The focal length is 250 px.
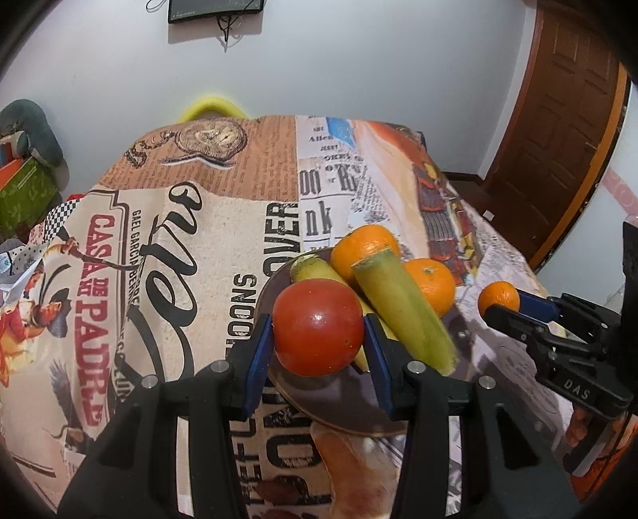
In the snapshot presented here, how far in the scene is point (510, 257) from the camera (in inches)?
11.61

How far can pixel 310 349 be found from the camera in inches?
3.94

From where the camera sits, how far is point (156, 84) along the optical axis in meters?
0.696

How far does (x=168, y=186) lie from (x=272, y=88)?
0.945 m

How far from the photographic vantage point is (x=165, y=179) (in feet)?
0.916

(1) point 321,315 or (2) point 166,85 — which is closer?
(1) point 321,315

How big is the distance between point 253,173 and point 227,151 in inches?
2.81

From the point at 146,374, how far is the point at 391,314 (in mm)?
196

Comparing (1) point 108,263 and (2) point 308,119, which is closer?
(1) point 108,263

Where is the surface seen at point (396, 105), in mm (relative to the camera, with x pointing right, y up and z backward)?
(436, 857, -1156)

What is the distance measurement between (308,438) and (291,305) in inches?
4.42

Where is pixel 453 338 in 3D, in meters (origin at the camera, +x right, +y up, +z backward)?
(0.125, -0.076, -0.196)

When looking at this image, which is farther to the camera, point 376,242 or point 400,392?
point 376,242

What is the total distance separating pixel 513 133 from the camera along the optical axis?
1.289 metres

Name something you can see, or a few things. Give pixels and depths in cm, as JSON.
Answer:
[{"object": "dark round plate", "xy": [343, 403], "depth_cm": 14.7}, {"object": "round red tomato", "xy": [318, 327], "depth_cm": 10.1}]

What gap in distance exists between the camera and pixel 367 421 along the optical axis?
5.28 inches

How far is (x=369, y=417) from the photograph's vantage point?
0.138m

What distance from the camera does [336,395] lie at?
0.154m
